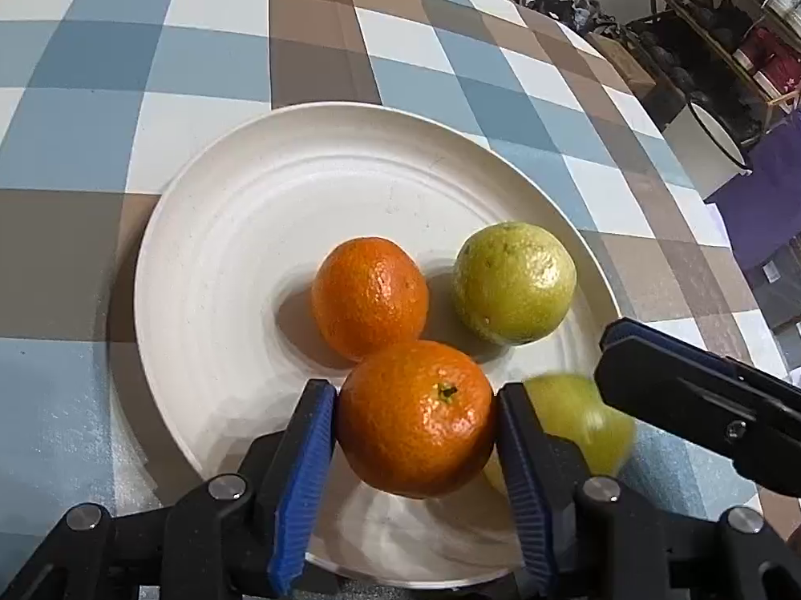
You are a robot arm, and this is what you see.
[request] Does a 4 cm opening suffice to grasp the yellow-green fruit across its width? True or false?
[reply] false
[request] Is the yellow-green fruit nearer the camera than the orange, or is it the reverse? Reply in plain English.
[reply] Comparing how far the yellow-green fruit and the orange are from the camera, the nearer is the orange.
[request] Depth of the white plate from the viewer? Reply in plain English.
[reply] Along the camera's viewing axis, the white plate is 19.7 cm out.
